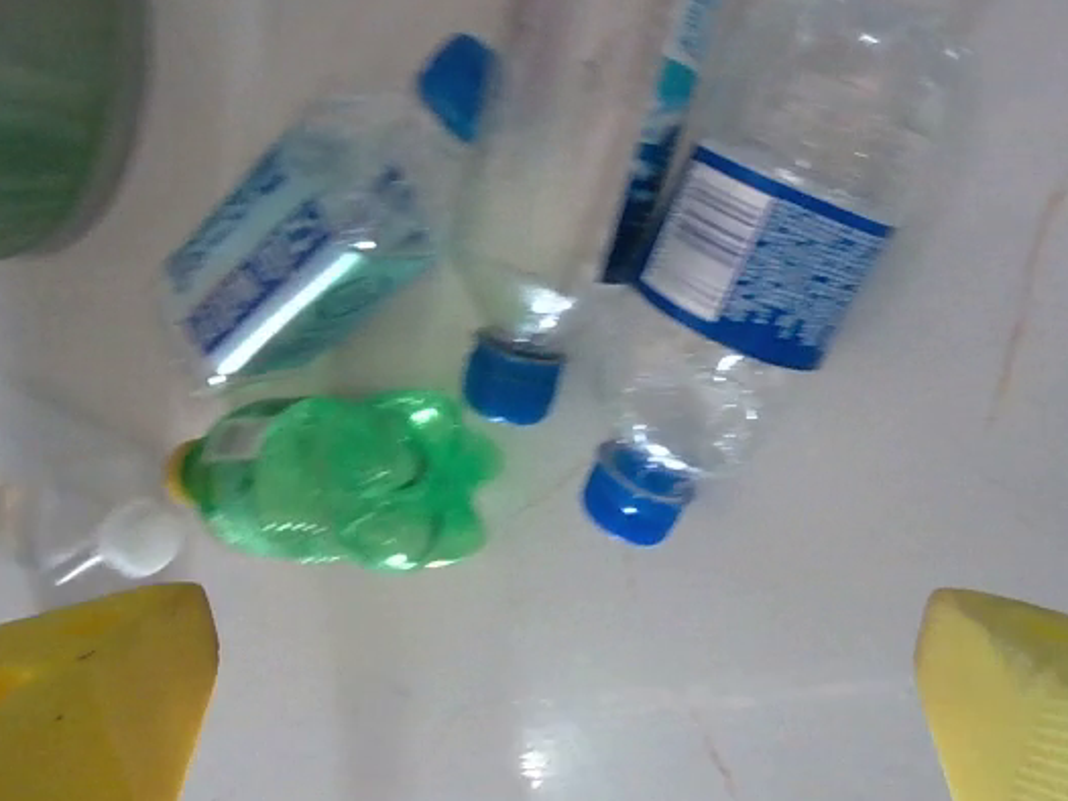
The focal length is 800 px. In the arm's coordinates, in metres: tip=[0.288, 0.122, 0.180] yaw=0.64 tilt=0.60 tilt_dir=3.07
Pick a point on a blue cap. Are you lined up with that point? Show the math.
Blue cap: at (633, 495)
Where the gripper would land if lowered straight down: (818, 411)
Gap right in the image ≈ -0.044 m
Gap up in the image ≈ -0.022 m
Image right, in the arm's axes = (cos(yaw), sin(yaw)) = (cos(0.64), sin(0.64)) = (0.802, 0.597)
Image up, in the arm's axes = (-sin(yaw), cos(yaw)) = (-0.597, 0.802)
Move = gap right × image right + gap up × image up = -0.044 × (0.802, 0.597) + (-0.022) × (-0.597, 0.802) = (-0.022, -0.044) m
New position = tip + move = (0.288, 0.122) + (-0.022, -0.044) = (0.266, 0.078) m
Length of the move = √((-0.022)² + (-0.044)²) = 0.049 m
Lined up (within 0.02 m)? 0.049 ≥ 0.02, so no
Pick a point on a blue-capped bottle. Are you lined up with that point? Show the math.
Blue-capped bottle: at (824, 122)
Where the gripper would land if lowered straight down: (818, 411)
Gap right in the image ≈ 0.009 m
Gap up in the image ≈ 0.076 m
Image right, in the arm's axes = (cos(yaw), sin(yaw)) = (cos(0.64), sin(0.64)) = (0.802, 0.597)
Image up, in the arm's axes = (-sin(yaw), cos(yaw)) = (-0.597, 0.802)
Move = gap right × image right + gap up × image up = 0.009 × (0.802, 0.597) + 0.076 × (-0.597, 0.802) = (-0.038, 0.066) m
New position = tip + move = (0.288, 0.122) + (-0.038, 0.066) = (0.250, 0.188) m
Length of the move = √((-0.038)² + 0.066²) = 0.076 m
Lined up (within 0.02 m)? 0.076 ≥ 0.02, so no
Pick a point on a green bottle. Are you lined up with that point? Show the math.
Green bottle: at (318, 478)
Where the gripper would land if lowered straight down: (818, 411)
Gap right in the image ≈ -0.149 m
Gap up in the image ≈ -0.028 m
Image right, in the arm's axes = (cos(yaw), sin(yaw)) = (cos(0.64), sin(0.64)) = (0.802, 0.597)
Image up, in the arm's axes = (-sin(yaw), cos(yaw)) = (-0.597, 0.802)
Move = gap right × image right + gap up × image up = -0.149 × (0.802, 0.597) + (-0.028) × (-0.597, 0.802) = (-0.103, -0.111) m
New position = tip + move = (0.288, 0.122) + (-0.103, -0.111) = (0.185, 0.011) m
Length of the move = √((-0.103)² + (-0.111)²) = 0.151 m
Lined up (within 0.02 m)? 0.151 ≥ 0.02, so no
